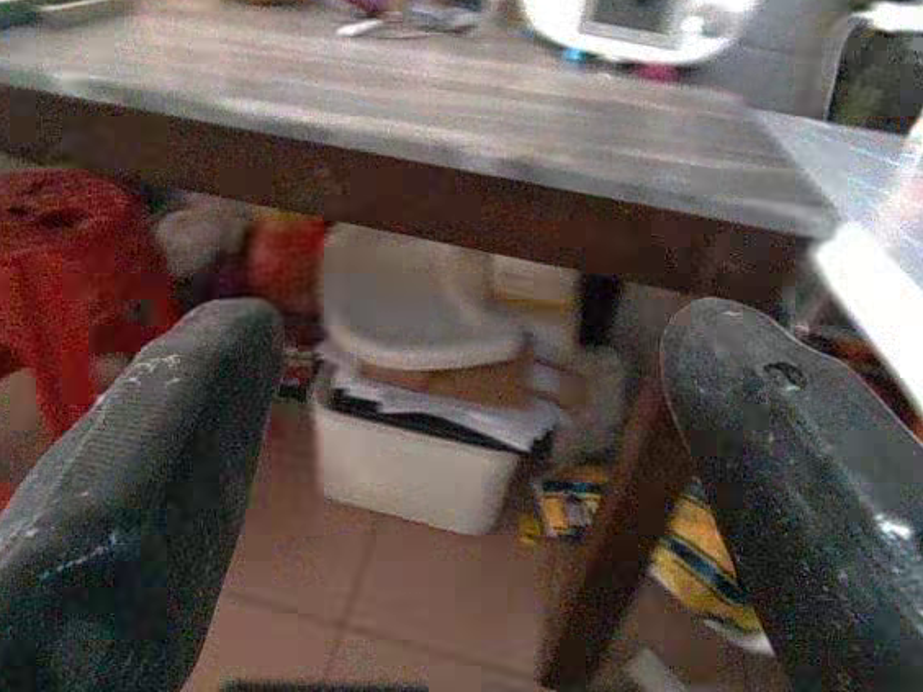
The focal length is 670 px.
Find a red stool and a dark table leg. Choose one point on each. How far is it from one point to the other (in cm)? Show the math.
Red stool: pixel (33, 265), depth ≈ 74.2 cm
Dark table leg: pixel (652, 475), depth ≈ 62.0 cm
Gap across the image ≈ 67.9 cm
Depth gap = 74.2 - 62.0 = 12.2 cm
Total distance = √(gap across the image² + depth gap²) = √(67.9² + 12.2²) = 69.0 cm
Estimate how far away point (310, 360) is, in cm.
112.5
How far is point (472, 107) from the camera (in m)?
0.557
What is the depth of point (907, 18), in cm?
75.4
